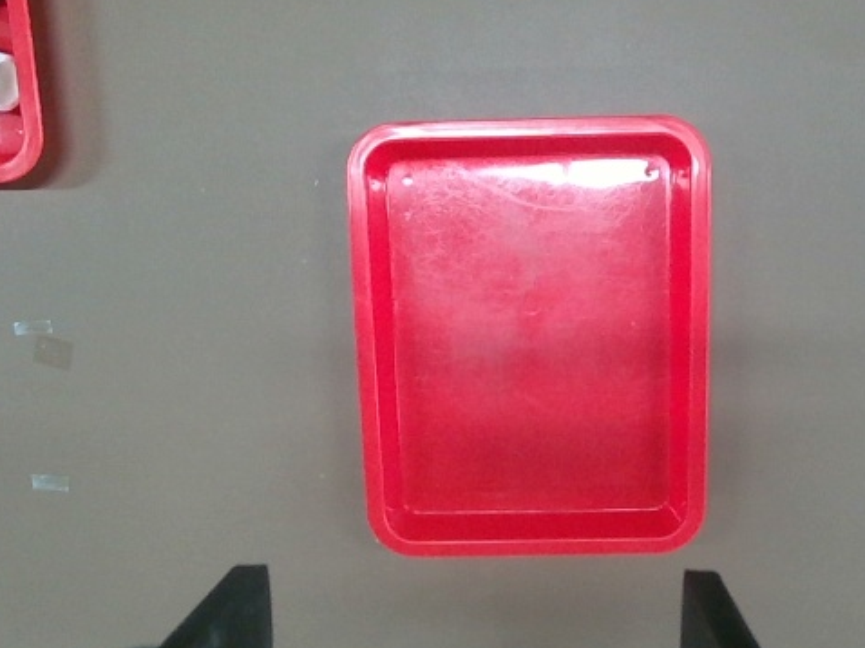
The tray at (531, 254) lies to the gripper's right.
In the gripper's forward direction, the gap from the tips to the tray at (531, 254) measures 39.0cm.
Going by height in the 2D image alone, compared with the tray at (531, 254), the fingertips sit lower.
